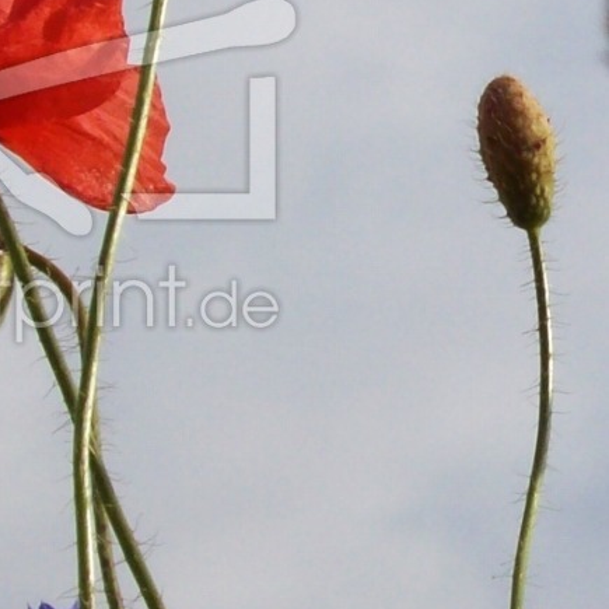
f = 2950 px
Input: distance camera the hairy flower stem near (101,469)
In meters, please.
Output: 0.401
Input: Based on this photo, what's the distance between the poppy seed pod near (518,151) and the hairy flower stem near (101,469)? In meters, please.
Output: 0.102
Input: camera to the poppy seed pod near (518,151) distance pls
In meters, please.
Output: 0.466
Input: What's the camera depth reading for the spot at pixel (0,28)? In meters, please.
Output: 0.474
